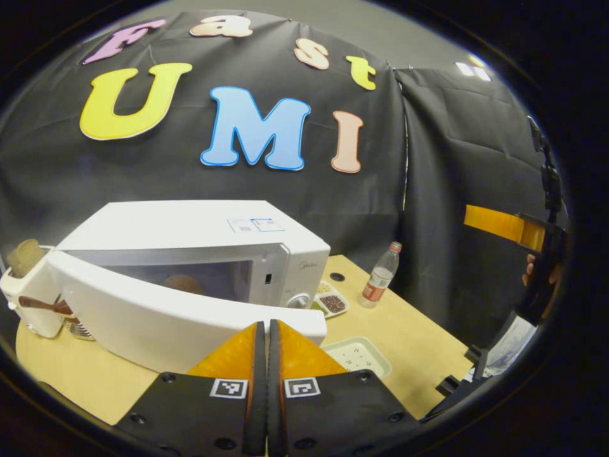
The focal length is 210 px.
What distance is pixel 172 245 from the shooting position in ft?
0.688

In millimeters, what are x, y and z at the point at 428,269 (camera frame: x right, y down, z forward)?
(616, 213, 838)

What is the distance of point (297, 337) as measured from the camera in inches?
4.33

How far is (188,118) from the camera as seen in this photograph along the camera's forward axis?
1.444 ft

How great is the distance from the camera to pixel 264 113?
565 mm

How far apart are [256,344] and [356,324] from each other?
47.4 centimetres

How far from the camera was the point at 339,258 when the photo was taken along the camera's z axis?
2.767 feet

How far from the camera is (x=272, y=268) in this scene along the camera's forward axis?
1.011 ft

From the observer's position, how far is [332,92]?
2.188ft

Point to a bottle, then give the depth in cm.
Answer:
(380,276), 51.7 cm

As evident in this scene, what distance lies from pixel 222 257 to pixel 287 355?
0.195m

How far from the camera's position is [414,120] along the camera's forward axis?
0.837 m

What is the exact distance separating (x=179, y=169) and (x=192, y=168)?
0.041 metres

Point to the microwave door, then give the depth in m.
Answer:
(165, 317), 0.113 m

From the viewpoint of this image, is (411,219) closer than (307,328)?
No

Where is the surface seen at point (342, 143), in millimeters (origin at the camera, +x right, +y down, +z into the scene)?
(172, -393, 766)

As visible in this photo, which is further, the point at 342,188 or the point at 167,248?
the point at 342,188

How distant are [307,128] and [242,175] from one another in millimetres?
317

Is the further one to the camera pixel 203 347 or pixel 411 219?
pixel 411 219
